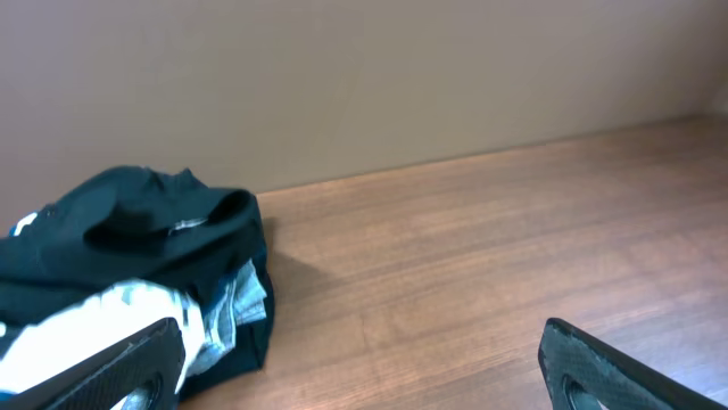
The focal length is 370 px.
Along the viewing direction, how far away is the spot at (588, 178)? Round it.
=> 64 centimetres
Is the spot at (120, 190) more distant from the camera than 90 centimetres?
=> nope
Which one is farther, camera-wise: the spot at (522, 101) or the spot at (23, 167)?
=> the spot at (522, 101)
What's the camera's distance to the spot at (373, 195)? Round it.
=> 61 centimetres
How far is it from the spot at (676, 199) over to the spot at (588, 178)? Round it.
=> 13 centimetres
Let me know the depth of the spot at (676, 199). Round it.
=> 59 centimetres
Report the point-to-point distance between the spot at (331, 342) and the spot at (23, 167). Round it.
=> 48 centimetres
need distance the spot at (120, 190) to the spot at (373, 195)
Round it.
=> 35 centimetres
